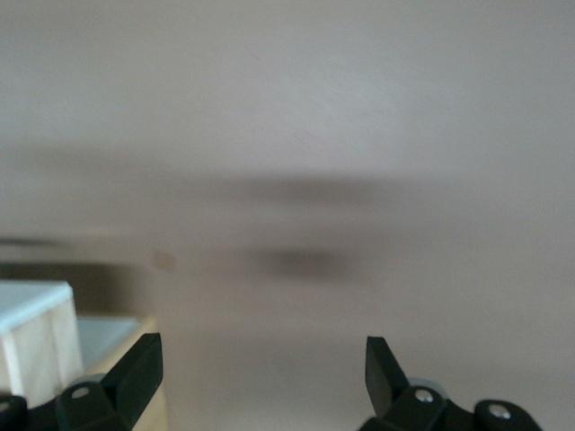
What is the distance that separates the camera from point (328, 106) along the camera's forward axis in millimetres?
365

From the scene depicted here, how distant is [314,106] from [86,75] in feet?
0.847

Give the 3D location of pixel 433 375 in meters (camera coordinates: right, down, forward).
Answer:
(0.174, 0.193, 0.418)

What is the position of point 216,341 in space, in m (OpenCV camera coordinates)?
(-0.092, 0.158, 0.440)

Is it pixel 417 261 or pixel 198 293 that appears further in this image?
pixel 198 293

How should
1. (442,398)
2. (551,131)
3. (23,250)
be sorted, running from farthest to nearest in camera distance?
(23,250), (551,131), (442,398)

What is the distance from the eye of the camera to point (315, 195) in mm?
386

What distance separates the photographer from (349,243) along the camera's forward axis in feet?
1.291

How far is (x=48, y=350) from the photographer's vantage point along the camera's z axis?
11.26 inches

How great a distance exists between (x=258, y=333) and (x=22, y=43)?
43.0cm

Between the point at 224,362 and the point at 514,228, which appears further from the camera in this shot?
the point at 224,362

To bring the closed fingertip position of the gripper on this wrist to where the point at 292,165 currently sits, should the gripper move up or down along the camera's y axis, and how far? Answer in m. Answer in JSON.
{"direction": "up", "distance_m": 0.116}

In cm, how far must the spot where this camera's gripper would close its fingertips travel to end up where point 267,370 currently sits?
30.9

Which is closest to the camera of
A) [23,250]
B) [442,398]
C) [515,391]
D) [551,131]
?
[442,398]

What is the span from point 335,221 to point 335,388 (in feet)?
0.710

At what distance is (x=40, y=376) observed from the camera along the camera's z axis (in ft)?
0.921

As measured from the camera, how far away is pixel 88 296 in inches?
17.56

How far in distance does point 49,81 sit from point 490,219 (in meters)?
0.514

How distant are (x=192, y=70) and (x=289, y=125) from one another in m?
0.120

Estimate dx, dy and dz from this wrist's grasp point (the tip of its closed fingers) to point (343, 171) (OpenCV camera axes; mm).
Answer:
(69, -108, 213)

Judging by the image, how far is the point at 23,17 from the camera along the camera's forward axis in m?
0.380

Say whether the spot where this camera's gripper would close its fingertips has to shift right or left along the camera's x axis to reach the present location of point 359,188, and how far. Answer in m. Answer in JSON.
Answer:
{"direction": "right", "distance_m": 0.087}

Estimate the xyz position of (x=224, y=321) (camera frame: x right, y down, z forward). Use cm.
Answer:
(-8.2, 13.0, 43.2)

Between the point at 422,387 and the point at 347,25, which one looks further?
the point at 347,25

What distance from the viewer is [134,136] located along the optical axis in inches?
15.55

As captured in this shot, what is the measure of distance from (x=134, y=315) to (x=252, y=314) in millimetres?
154

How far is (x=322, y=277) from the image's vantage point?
1.331 feet
